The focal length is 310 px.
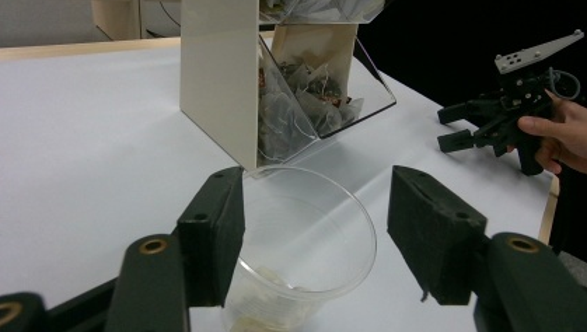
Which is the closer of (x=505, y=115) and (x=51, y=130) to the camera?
(x=51, y=130)

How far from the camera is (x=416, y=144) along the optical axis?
40.6 cm

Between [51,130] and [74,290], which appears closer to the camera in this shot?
[74,290]

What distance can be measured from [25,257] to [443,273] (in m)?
0.226

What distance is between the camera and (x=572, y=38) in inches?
13.40

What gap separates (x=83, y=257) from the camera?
19.0cm

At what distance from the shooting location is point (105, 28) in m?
1.783

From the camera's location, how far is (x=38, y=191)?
21.5 cm

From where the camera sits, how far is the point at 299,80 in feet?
0.986

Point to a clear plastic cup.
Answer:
[306,257]

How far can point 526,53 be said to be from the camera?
14.11 inches

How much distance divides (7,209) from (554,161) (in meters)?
0.539

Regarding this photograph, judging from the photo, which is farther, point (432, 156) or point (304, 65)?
point (432, 156)

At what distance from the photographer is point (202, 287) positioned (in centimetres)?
7.4

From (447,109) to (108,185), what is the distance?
1.493ft

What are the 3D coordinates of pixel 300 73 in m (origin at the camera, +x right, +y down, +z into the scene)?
(0.007, -0.091, 0.300)

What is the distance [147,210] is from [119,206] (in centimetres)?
2.0

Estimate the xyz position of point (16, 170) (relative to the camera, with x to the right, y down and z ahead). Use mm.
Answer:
(-204, 3, 223)
